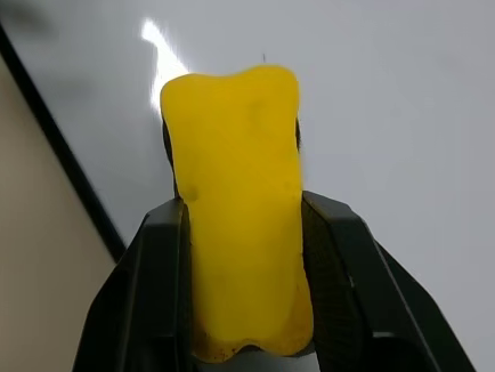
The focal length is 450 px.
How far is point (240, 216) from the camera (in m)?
0.10
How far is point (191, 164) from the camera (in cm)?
10.0
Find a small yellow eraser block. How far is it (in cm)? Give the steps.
Pixel: (232, 123)
Endpoints: (228, 77), (250, 344)
Span in the image = √((250 − 228)² + (344 − 77)²) = 268 px
True span ≈ 6.0 cm
Depth = focal length × true span ÷ span in the image = 450 × 6.0 ÷ 268 = 10.1 cm
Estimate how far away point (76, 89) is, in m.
0.14
